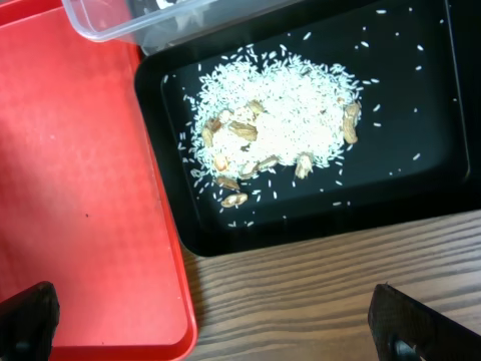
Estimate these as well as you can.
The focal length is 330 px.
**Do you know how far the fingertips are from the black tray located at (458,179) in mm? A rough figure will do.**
About 284 mm from the black tray.

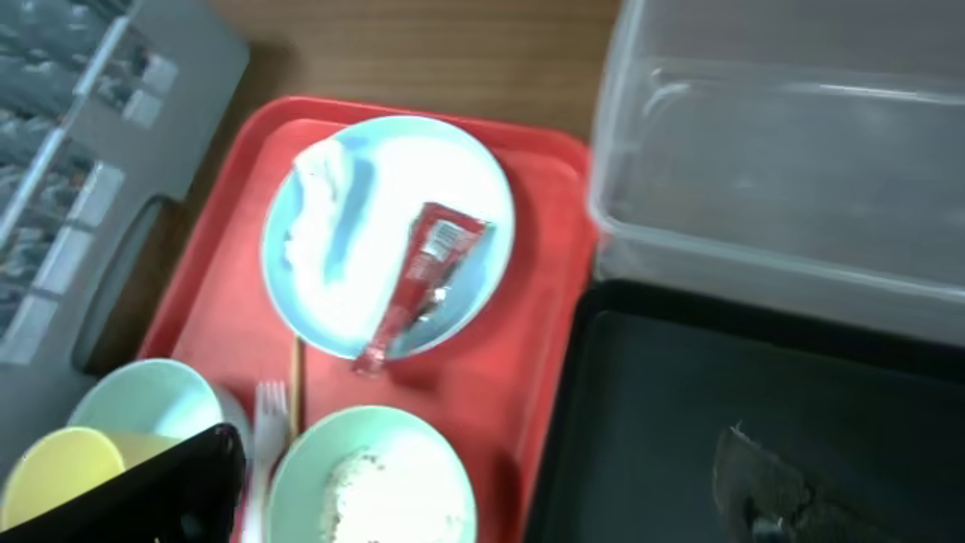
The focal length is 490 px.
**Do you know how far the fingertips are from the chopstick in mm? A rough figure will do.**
About 281 mm from the chopstick.

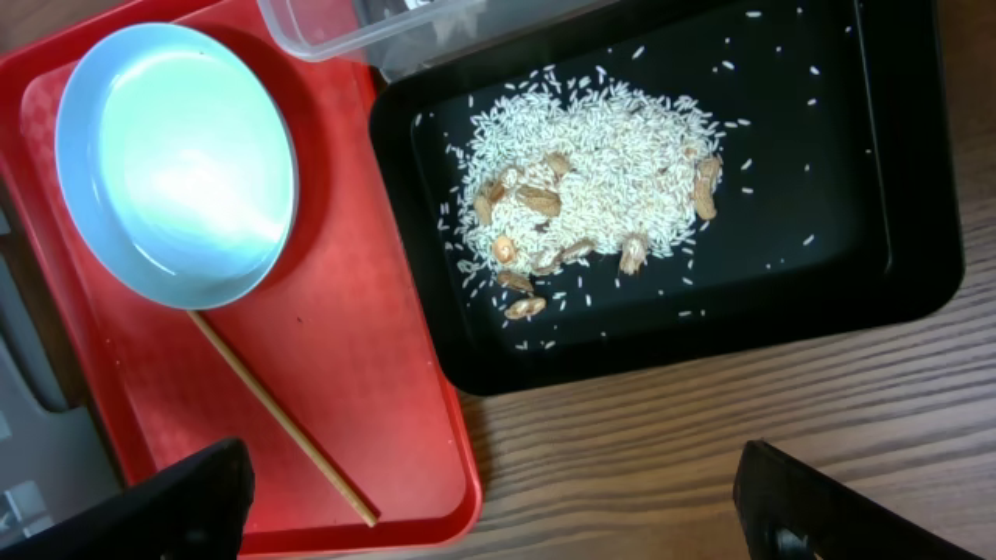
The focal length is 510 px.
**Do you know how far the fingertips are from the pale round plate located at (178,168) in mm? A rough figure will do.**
About 355 mm from the pale round plate.

